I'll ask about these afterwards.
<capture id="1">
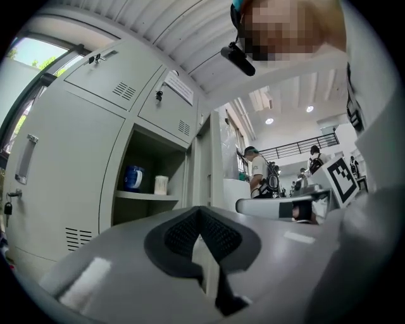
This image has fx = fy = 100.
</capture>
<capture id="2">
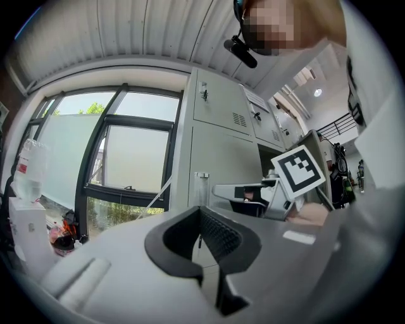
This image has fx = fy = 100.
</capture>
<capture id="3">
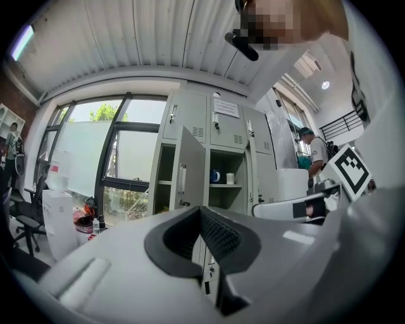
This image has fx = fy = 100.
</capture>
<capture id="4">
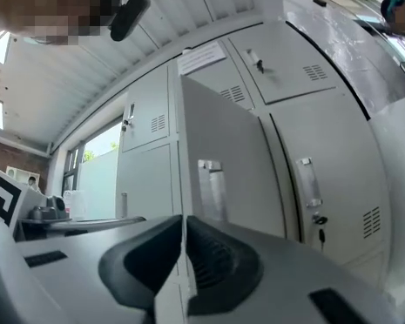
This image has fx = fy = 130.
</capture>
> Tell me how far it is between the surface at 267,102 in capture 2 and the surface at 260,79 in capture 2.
1.29 metres
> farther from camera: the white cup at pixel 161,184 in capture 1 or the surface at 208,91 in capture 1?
the surface at 208,91 in capture 1
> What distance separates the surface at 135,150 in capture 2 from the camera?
0.97 metres
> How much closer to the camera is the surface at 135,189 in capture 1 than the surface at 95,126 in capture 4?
1.66 metres
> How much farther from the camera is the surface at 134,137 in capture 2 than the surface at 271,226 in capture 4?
0.76 metres
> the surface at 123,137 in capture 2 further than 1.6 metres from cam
no
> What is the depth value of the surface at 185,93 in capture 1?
0.50 metres
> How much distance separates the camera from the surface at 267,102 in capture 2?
0.61 metres
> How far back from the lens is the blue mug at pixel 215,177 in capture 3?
0.61 metres
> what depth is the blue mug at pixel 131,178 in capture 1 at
0.28 metres
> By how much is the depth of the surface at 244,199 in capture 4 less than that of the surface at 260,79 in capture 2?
1.06 metres
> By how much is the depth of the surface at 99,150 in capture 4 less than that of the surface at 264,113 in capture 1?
2.51 metres
